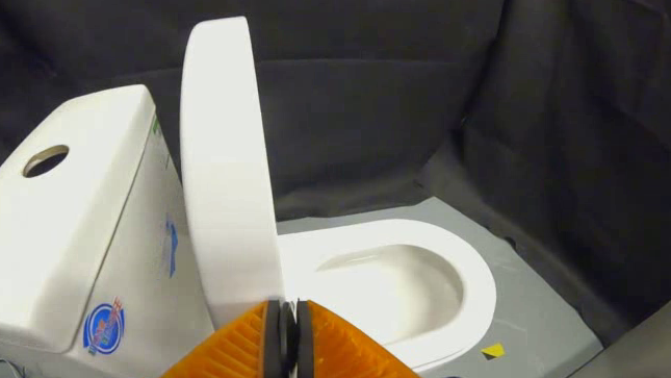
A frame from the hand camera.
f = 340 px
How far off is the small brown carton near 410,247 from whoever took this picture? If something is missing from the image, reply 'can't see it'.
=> can't see it
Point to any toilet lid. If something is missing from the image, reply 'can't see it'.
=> 226,165
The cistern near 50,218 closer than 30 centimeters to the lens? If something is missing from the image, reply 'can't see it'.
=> yep
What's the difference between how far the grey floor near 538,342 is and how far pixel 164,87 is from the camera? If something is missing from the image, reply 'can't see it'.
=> about 13 centimeters
